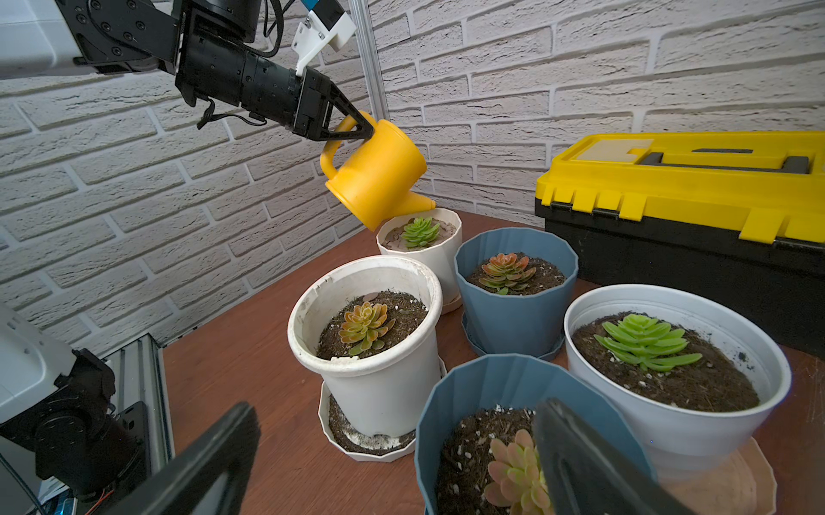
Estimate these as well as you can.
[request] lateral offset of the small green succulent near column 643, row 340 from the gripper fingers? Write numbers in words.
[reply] Right by twenty centimetres.
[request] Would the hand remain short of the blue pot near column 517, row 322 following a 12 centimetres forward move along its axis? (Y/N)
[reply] Y.
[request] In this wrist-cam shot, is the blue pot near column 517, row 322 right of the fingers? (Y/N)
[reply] Y.
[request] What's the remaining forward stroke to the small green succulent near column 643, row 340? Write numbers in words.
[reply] Twelve centimetres.
